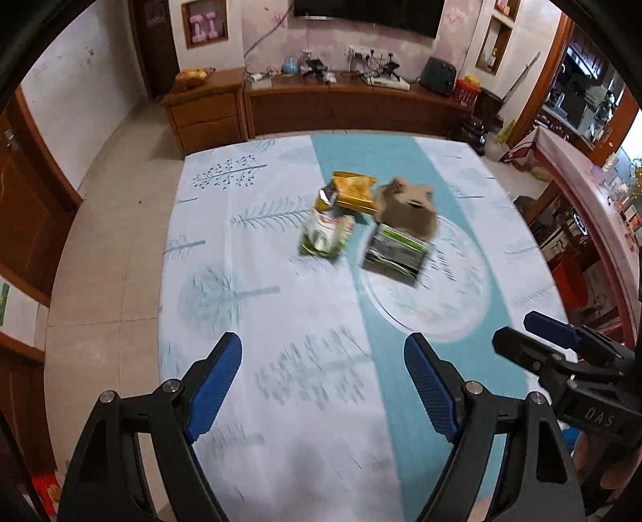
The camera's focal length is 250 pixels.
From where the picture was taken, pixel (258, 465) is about 18.7 centimeters away.
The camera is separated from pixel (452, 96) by 139.9 centimeters.
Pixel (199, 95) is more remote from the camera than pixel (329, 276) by 68.4 centimeters.
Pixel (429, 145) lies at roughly 44.3 centimeters from the camera.
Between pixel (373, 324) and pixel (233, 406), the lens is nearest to pixel (233, 406).
